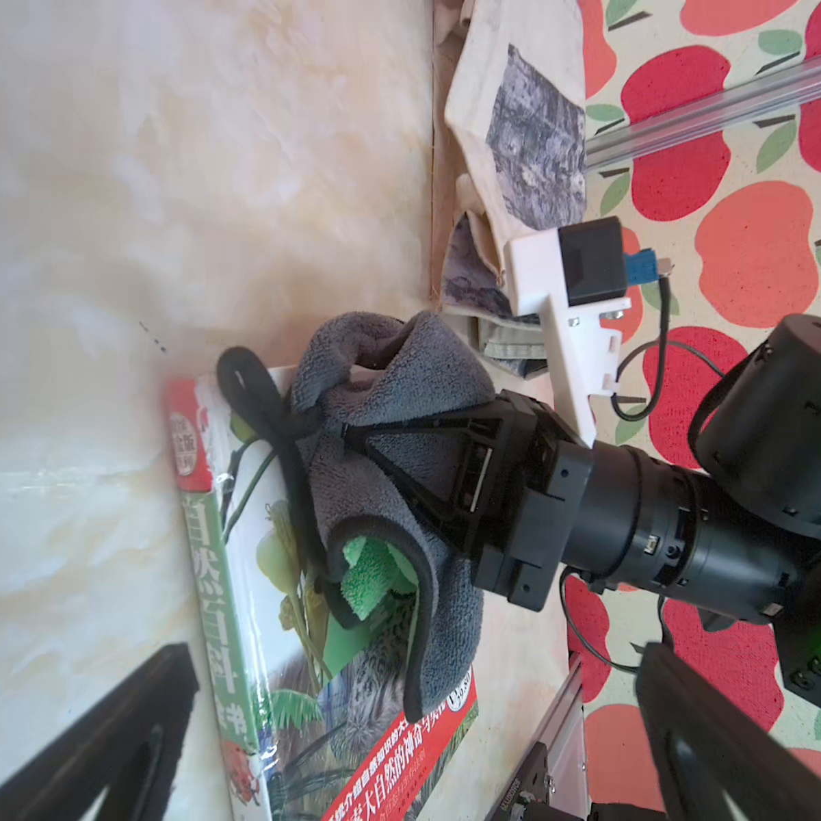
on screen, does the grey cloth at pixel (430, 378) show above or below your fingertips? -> above
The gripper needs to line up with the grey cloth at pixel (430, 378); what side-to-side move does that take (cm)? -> right by 0.6
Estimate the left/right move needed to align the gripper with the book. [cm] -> left by 4.2
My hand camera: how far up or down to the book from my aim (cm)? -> down by 14.4
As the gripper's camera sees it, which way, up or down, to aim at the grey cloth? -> up
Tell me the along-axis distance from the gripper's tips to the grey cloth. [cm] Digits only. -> 10.5
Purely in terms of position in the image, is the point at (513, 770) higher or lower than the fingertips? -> lower
